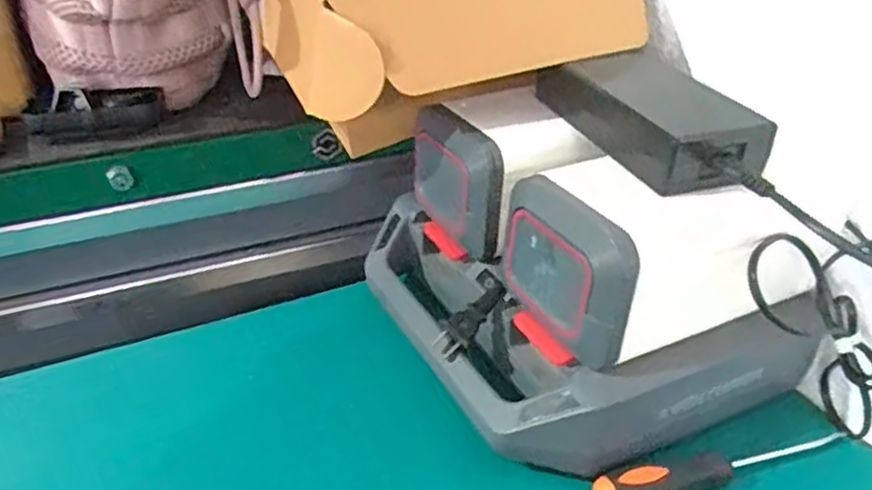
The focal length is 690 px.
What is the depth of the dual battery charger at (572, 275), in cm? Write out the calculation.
Endpoints: (395, 200), (789, 391)
Physical size ≈ 31.7 cm
Size in the image = √((789 - 395)² + (391 - 200)²) = 438 px
Depth = focal length · physical size / size in the image = 690 · 31.7 / 438 = 49.9 cm
